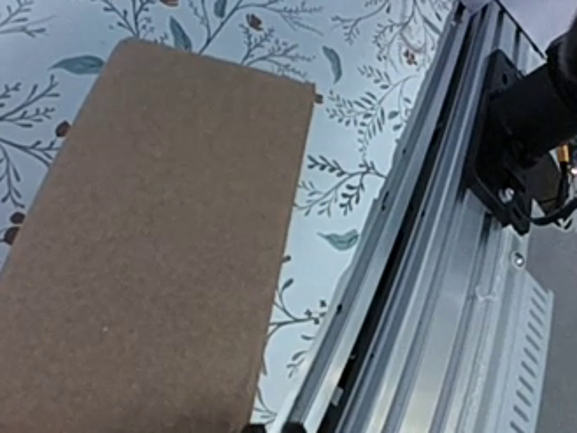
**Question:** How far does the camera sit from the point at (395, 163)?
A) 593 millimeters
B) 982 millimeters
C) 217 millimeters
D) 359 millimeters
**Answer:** D

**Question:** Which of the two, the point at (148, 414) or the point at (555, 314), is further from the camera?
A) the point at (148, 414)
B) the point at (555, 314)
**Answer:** B

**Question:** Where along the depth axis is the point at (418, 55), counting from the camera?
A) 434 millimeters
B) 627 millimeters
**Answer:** A

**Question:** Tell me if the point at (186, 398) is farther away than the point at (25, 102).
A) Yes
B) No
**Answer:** B

